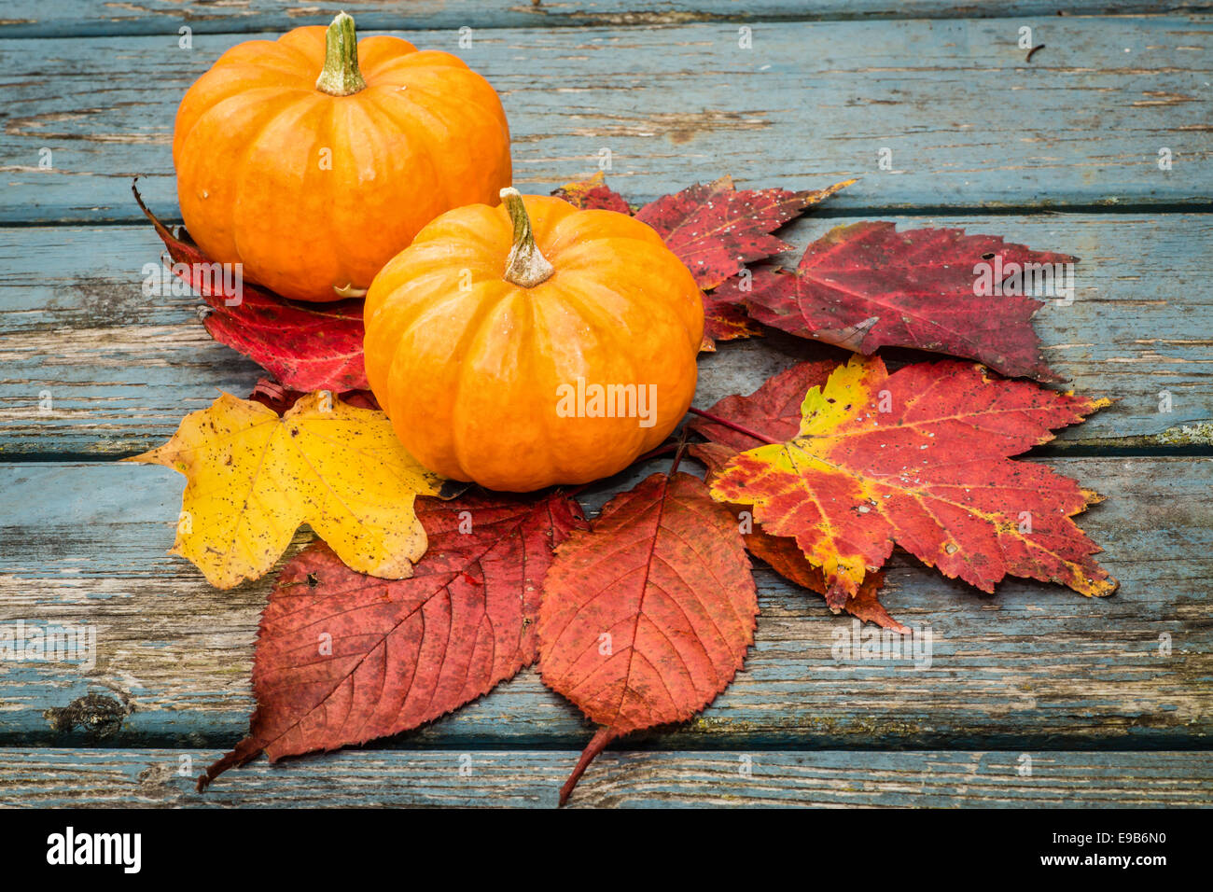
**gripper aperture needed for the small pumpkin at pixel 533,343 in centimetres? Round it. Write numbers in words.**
eight centimetres

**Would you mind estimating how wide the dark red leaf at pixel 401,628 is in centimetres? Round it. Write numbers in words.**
five centimetres

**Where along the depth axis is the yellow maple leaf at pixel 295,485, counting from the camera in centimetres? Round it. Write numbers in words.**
thirty-four centimetres

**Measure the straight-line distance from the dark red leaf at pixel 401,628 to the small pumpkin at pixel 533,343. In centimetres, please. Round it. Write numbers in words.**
seven centimetres

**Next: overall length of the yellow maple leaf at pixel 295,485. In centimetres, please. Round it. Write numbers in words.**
eight centimetres

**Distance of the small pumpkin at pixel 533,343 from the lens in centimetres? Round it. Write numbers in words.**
thirty-two centimetres

